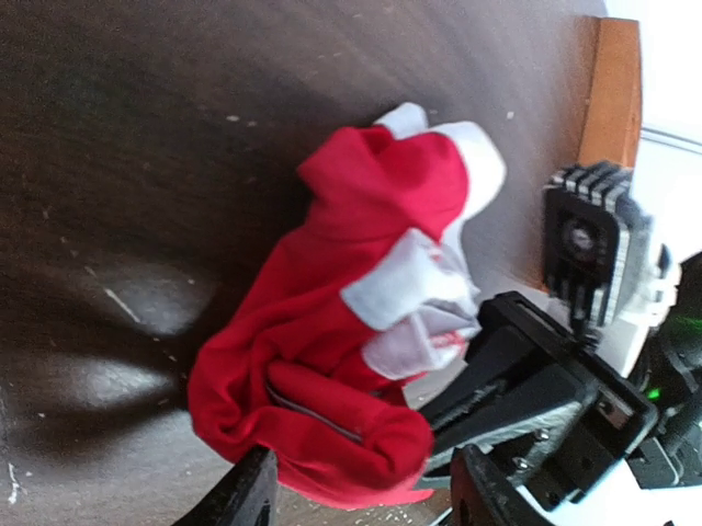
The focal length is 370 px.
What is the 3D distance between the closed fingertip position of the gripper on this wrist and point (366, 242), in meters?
0.060

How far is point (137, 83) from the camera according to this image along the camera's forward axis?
0.197 feet

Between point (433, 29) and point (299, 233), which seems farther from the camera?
point (433, 29)

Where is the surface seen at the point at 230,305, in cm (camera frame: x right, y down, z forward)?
(-3.6, 0.9, 9.7)

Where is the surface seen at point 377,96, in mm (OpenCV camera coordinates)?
(5, -57, 110)

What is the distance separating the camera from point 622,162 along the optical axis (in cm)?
30.0

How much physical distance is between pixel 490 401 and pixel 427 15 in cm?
15.2

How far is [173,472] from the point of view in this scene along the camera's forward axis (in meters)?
0.096

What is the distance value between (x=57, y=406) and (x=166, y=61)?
8.4 cm

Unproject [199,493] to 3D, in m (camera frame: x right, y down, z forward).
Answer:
(-0.057, 0.078, 0.106)

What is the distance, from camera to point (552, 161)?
26.4 cm

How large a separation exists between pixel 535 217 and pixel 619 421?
7.28 inches

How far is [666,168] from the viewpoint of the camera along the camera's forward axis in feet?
1.785

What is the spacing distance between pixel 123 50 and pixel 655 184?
0.825 metres

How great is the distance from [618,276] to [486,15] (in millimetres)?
132

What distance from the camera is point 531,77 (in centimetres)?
19.3

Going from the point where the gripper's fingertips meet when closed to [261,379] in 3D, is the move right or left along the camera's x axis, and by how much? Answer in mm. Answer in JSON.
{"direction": "left", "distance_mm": 27}

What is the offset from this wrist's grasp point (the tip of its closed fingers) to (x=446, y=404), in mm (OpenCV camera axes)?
(31, -3, 38)

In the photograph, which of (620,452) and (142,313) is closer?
(142,313)

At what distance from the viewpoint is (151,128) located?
0.217ft

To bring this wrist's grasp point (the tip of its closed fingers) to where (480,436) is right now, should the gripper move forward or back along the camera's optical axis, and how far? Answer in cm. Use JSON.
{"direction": "forward", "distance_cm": 2.5}

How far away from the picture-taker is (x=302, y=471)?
8.5 centimetres

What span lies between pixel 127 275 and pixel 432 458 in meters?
0.112

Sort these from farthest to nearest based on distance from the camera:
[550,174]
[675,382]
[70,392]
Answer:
[550,174]
[675,382]
[70,392]

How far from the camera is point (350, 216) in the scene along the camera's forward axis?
9.4cm

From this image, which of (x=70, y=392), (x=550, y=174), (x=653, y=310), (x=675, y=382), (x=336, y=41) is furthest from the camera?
(x=550, y=174)
